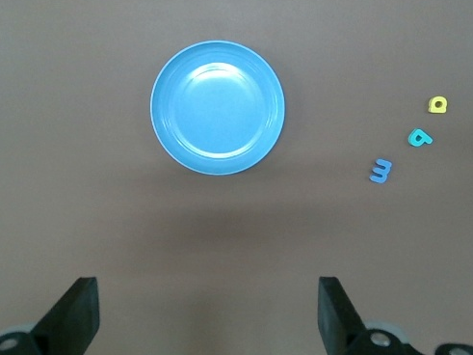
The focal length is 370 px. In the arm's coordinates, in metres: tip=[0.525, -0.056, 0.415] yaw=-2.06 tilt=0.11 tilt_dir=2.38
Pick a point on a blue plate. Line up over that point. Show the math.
Blue plate: pixel (218, 95)
Going straight down, the gripper lands at: (234, 132)
Error right in the image ≈ -0.024 m
Error up in the image ≈ 0.055 m
Image right, in the arm's axes = (cos(yaw), sin(yaw)) = (cos(-2.06), sin(-2.06)) = (-0.470, -0.883)
Image up, in the arm's axes = (-sin(yaw), cos(yaw)) = (0.883, -0.470)
Move = error right × image right + error up × image up = -0.024 × (-0.470, -0.883) + 0.055 × (0.883, -0.470) = (0.060, -0.005) m
New position = tip + move = (0.525, -0.056) + (0.060, -0.005) = (0.585, -0.061) m
Length of the move = √(0.060² + (-0.005)²) = 0.060 m
Lined up before moving (within 0.02 m)? 0.060 ≥ 0.02, so no
